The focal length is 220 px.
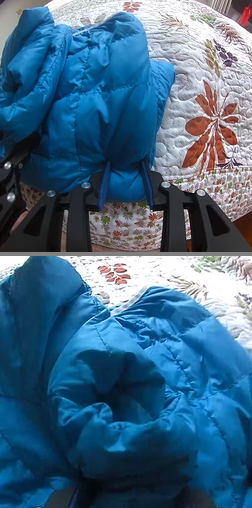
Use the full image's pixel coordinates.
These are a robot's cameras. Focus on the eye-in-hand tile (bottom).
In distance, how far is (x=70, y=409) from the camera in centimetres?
10.2

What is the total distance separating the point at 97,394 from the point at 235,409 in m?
0.096

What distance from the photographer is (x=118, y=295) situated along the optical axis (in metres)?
0.329

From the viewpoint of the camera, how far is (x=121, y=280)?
14.28 inches

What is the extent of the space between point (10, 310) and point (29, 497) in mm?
136

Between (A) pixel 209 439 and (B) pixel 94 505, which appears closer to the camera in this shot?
(B) pixel 94 505

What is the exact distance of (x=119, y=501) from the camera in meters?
0.092

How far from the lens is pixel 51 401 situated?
109mm

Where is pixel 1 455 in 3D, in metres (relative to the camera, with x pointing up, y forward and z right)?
(-0.044, 0.121, -0.081)

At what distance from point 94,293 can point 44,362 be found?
0.797 ft

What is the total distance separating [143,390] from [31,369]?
0.255 ft

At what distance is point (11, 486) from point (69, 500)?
60 mm

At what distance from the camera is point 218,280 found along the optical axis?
1.289 ft

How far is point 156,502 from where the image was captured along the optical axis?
3.53 inches

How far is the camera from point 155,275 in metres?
0.371

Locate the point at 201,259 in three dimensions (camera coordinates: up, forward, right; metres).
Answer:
(0.311, 0.467, 0.179)

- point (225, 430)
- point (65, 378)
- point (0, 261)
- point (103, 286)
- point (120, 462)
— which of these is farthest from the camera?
point (0, 261)

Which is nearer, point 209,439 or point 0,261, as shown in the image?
point 209,439

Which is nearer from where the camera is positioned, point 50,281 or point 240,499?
point 240,499

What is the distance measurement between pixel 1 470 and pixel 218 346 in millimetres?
184

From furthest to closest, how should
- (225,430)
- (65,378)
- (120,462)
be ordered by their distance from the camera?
(225,430) > (65,378) > (120,462)

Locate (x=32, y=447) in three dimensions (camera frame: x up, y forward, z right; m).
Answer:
(-0.039, 0.126, -0.059)

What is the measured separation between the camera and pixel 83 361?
0.364 feet
